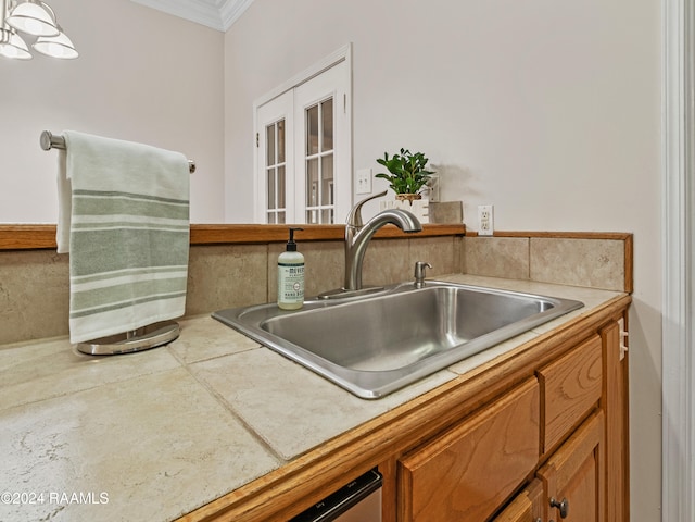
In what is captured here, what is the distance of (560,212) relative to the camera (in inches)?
46.9

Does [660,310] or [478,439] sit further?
[660,310]

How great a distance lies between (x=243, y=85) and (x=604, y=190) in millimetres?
2694

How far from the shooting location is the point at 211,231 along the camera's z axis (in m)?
0.80

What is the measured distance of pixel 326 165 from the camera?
7.39 ft

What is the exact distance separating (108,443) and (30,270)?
46 cm

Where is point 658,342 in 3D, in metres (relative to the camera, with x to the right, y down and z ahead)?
(0.85, 0.22, 1.02)

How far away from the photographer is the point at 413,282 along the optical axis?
1.18 meters

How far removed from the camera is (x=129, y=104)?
2.65 meters

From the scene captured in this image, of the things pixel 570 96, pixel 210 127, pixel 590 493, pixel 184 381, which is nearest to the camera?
pixel 184 381

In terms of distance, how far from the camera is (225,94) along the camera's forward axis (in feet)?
10.4

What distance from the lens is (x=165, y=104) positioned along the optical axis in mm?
2811

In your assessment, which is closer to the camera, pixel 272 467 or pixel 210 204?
pixel 272 467

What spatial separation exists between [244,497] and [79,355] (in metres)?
0.45

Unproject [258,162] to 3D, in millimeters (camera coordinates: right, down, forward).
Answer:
(-678, -753, 2857)

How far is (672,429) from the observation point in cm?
100

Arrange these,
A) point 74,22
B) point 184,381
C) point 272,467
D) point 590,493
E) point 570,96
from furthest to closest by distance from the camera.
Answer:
point 74,22, point 570,96, point 590,493, point 184,381, point 272,467

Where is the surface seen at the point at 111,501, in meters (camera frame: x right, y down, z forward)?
(-0.16, 0.16, 0.26)

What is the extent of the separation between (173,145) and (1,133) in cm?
97

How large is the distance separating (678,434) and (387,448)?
1.09 m

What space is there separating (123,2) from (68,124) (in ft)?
3.17

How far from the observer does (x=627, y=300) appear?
1.02m

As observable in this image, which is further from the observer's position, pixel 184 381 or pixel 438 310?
pixel 438 310
